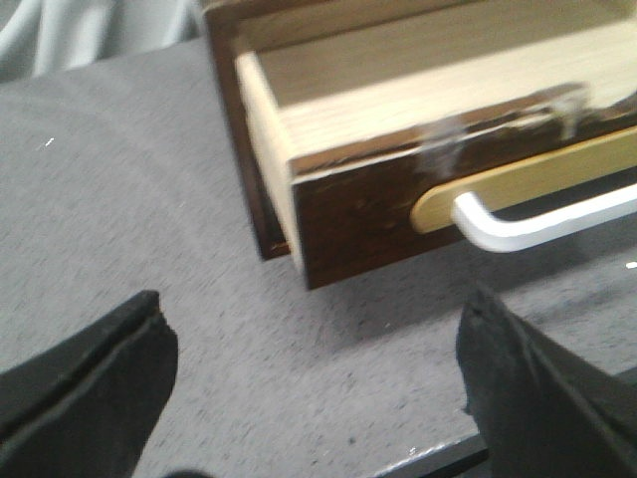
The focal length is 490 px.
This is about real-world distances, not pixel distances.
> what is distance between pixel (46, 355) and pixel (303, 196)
0.131 m
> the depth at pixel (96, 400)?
0.078 m
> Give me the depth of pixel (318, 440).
0.308 m
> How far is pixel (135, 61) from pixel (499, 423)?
0.708 m
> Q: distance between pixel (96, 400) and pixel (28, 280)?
0.405 m
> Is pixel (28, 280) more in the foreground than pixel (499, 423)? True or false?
false
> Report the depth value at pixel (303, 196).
0.200 m
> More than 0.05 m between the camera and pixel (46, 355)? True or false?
true
